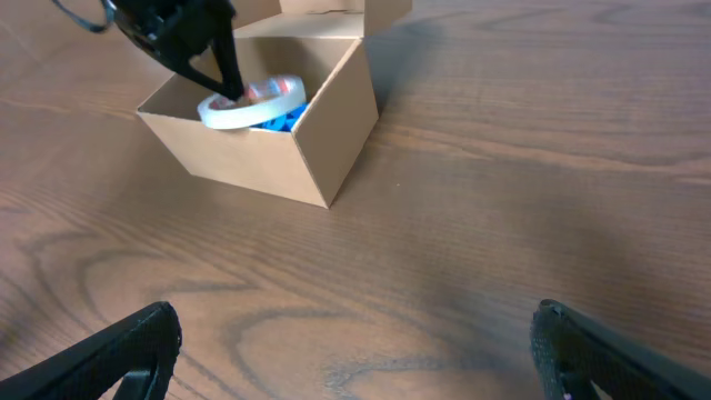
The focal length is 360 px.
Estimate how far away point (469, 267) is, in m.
0.281
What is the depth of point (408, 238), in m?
0.309
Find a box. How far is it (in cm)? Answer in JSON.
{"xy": [297, 35], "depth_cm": 37.9}
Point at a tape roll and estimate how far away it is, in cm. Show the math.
Location: (280, 93)
Opposite edges: (201, 118), (305, 90)
Apparent size = √((305 − 201)² + (118 − 90)²) = 108 px
Actual size ≈ 9.1 cm
Distance = focal length × actual size ÷ apparent size = 360 × 9.1 ÷ 108 = 30.3 cm
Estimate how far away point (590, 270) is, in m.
0.258
